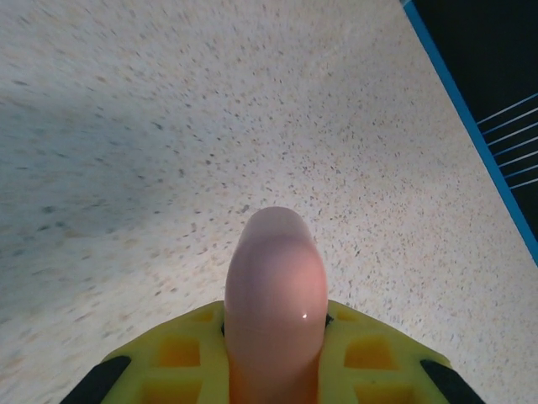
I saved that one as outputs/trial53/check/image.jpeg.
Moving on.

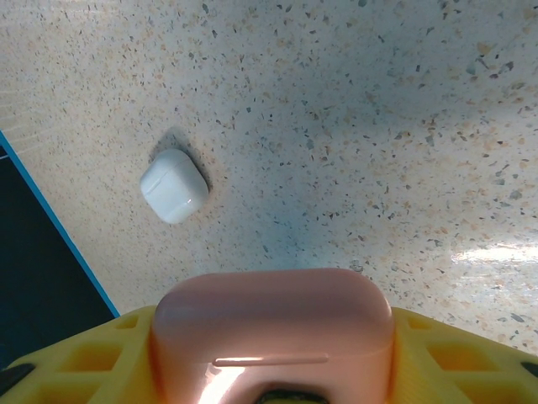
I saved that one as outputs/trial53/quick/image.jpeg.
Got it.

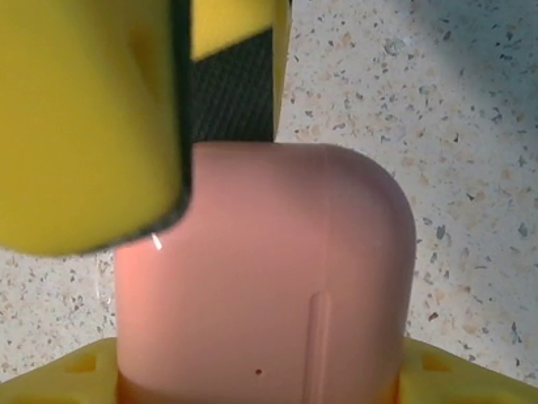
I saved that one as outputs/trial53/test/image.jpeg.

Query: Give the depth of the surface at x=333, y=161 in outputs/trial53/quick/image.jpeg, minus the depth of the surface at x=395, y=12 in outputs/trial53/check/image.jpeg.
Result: -30.3 cm
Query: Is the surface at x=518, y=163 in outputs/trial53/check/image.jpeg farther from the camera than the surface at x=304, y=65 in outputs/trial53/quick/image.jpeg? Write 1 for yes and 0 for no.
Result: 1
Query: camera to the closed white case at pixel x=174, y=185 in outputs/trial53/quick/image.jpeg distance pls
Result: 21.3 cm
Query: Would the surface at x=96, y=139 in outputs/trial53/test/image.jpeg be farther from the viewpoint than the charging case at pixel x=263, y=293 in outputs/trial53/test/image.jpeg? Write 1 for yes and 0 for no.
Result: 0
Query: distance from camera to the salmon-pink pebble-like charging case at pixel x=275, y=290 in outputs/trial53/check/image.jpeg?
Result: 6.0 cm
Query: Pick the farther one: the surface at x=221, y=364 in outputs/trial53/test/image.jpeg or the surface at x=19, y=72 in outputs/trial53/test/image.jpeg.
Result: the surface at x=221, y=364 in outputs/trial53/test/image.jpeg
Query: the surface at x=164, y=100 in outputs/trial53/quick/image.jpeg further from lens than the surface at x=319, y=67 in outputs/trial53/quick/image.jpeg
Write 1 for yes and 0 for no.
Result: 1
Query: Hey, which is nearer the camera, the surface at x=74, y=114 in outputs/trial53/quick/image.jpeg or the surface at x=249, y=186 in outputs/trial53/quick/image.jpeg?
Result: the surface at x=249, y=186 in outputs/trial53/quick/image.jpeg
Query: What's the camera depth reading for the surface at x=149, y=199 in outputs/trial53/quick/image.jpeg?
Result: 23.8 cm
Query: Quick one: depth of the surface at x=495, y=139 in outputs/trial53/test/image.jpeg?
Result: 18.2 cm
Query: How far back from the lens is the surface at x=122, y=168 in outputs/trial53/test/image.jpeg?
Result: 4.1 cm
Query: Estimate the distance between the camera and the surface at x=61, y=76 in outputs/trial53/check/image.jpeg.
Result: 18.0 cm
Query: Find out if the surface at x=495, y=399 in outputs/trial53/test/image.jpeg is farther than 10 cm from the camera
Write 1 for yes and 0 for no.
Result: 0
